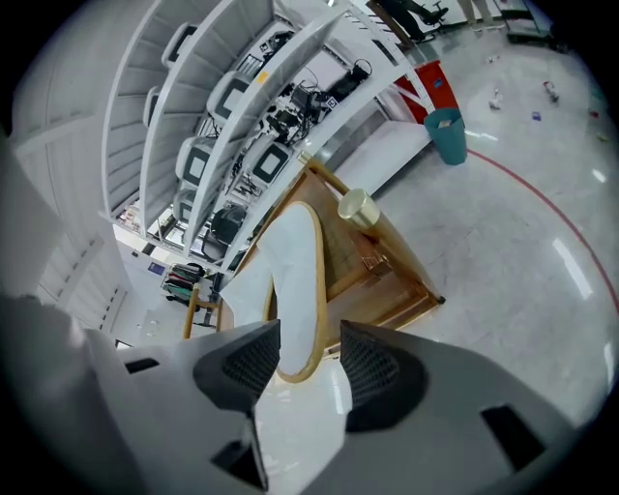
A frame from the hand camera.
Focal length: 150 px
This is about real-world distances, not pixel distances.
As the crow flies, point [312, 192] to point [379, 220] is 17.1 cm.
Relative to point [379, 220], point [288, 387] is further back by 83.3 cm.
Along the optical axis, point [404, 231] is offset behind point [312, 192] by 50.9 cm.
Of point [276, 158] and point [337, 225], the more distant from the viewpoint is point [276, 158].
Point [296, 204] appears at a camera distance of 24.6 cm.
The vector from point [276, 158] to point [404, 231] has a length of 90.5 cm.
